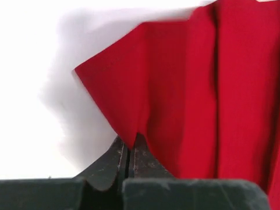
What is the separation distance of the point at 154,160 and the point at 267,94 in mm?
157

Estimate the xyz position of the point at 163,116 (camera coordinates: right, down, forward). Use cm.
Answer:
(1.8, 0.9, 17.4)

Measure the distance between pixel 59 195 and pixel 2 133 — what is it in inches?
7.33

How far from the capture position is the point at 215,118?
0.189 metres

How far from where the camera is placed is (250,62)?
0.623 feet

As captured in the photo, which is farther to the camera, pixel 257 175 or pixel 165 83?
pixel 257 175

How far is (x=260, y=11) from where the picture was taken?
180mm

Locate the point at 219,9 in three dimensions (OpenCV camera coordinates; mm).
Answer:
(60, -72, 172)

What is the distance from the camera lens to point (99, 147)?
0.693ft

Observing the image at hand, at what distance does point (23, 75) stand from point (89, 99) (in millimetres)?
56

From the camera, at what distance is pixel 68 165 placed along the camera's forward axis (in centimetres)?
20.8

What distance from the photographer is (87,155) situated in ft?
0.691

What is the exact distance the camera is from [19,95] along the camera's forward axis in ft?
0.601

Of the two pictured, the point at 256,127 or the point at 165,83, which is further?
the point at 256,127

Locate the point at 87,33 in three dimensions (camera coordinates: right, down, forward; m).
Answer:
(-0.042, -0.057, 0.184)

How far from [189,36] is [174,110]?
0.055 metres

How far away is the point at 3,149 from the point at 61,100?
0.064 m

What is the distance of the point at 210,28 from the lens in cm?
17.2

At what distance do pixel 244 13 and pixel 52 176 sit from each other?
21.4 centimetres

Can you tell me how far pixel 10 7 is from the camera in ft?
0.548
